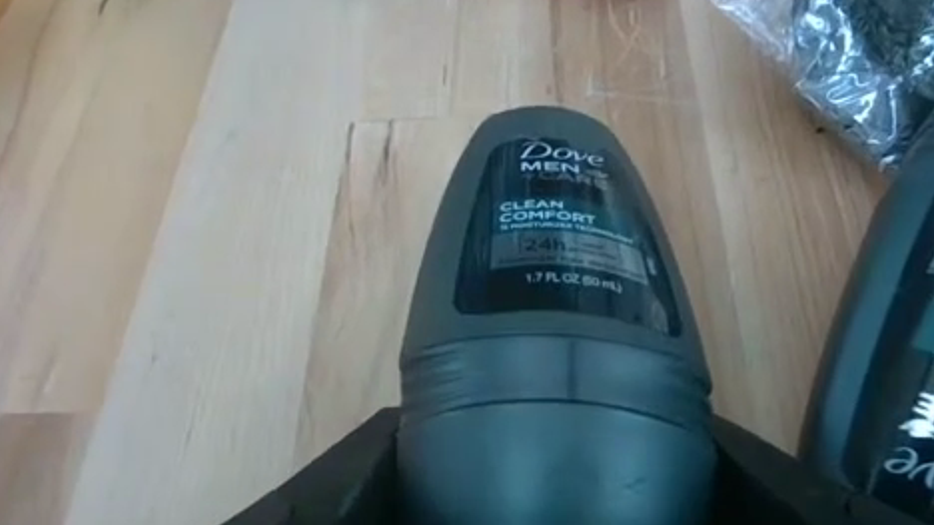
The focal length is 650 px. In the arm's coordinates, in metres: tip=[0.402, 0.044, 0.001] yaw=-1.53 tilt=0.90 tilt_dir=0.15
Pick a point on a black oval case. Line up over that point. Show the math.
Black oval case: pixel (559, 318)
Going straight down, the gripper lands at: (551, 435)
Error right in the picture ≈ 0.003 m
Error up in the picture ≈ 0.004 m
Picture right, in the arm's axes = (cos(yaw), sin(yaw)) = (cos(-1.53), sin(-1.53)) = (0.041, -0.999)
Picture up, in the arm's axes = (-sin(yaw), cos(yaw)) = (0.999, 0.041)
Move = error right × picture right + error up × picture up = 0.003 × (0.041, -0.999) + 0.004 × (0.999, 0.041) = (0.004, -0.003) m
Target = tip + move = (0.402, 0.044) + (0.004, -0.003) = (0.406, 0.041) m
Distance to move = √(0.004² + (-0.003)²) = 0.005 m
Lined up before the move (within 0.02 m)? 0.005 < 0.02, so yes
